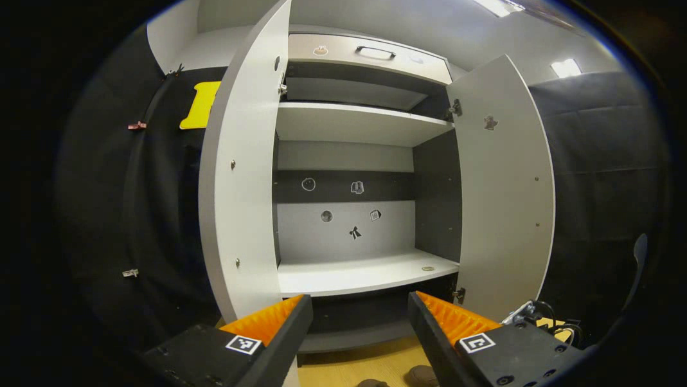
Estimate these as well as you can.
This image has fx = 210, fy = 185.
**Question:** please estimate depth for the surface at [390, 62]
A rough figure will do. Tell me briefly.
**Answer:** The surface at [390, 62] is at a depth of 47 cm.

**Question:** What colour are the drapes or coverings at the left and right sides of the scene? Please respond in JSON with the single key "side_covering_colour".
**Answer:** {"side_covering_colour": "black"}

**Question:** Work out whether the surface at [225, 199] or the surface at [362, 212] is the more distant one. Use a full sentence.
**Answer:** Looking at the surface at [225, 199] and the surface at [362, 212], the one further back is the surface at [362, 212].

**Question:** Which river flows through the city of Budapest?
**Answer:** The Danube flows through the city of Budapest.

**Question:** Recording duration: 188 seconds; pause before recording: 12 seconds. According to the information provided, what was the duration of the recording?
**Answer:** 188 seconds

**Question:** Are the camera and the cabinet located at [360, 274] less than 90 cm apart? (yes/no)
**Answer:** Yes

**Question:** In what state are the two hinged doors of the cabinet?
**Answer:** Both are open.

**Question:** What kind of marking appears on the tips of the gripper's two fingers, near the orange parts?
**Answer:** Each finger bears a square black-and-white marker resembling a printed code.

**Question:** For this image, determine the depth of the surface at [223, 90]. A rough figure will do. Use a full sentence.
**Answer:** In this image, the depth of the surface at [223, 90] is roughly 14 cm.

